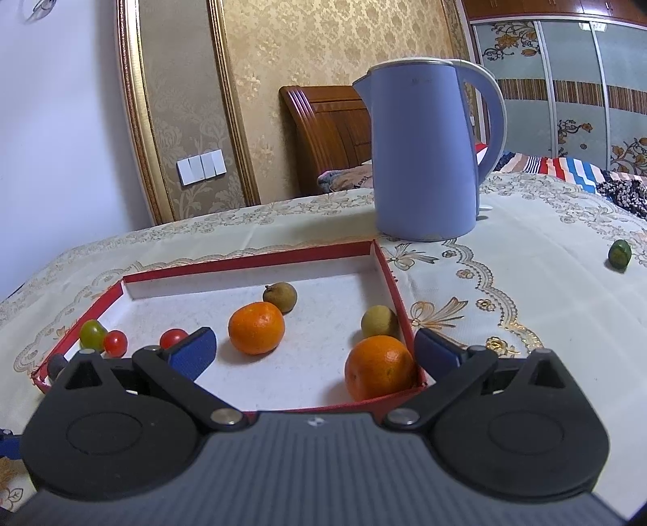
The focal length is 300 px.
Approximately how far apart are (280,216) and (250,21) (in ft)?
3.455

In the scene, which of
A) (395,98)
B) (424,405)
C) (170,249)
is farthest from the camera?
(170,249)

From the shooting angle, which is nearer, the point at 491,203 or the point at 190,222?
the point at 491,203

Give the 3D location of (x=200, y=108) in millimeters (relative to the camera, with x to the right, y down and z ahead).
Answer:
(-414, -533, 934)

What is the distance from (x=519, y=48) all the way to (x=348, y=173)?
293.8 cm

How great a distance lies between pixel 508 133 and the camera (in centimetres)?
269.1

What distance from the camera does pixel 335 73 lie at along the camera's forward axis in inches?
52.56

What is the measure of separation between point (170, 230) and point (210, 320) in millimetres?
440

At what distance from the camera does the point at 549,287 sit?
0.744ft

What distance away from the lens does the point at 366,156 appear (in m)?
1.397

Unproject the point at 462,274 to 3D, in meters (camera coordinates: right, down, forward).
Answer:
(0.149, 0.017, 0.280)

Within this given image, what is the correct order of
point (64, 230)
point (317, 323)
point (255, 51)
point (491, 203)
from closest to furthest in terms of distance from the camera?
point (317, 323) < point (491, 203) < point (64, 230) < point (255, 51)

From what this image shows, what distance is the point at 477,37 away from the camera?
2.382 meters

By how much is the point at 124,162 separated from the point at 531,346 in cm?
116.9

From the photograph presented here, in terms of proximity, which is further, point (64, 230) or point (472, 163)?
point (64, 230)

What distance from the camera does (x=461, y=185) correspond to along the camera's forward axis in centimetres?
34.6

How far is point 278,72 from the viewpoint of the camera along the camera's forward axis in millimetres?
1141

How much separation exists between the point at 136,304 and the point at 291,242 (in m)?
0.231

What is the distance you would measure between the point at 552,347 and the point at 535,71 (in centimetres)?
350.9

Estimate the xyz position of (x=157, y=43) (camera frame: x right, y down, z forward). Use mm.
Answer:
(-560, -756, 756)

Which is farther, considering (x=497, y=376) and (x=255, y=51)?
(x=255, y=51)

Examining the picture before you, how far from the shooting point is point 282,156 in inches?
48.98

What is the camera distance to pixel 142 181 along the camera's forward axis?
2.836ft
